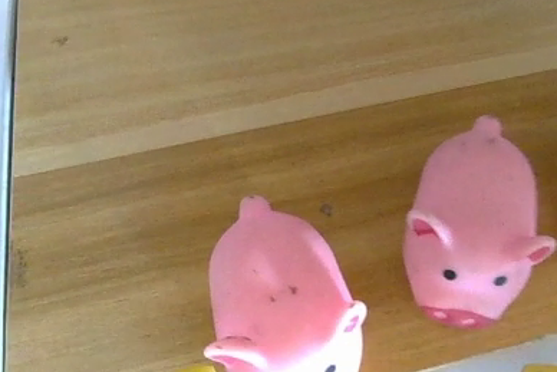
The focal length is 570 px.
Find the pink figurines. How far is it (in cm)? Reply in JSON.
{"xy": [474, 231], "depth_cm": 12.5}
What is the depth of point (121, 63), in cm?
17.7
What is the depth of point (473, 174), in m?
0.13
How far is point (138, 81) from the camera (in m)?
0.17
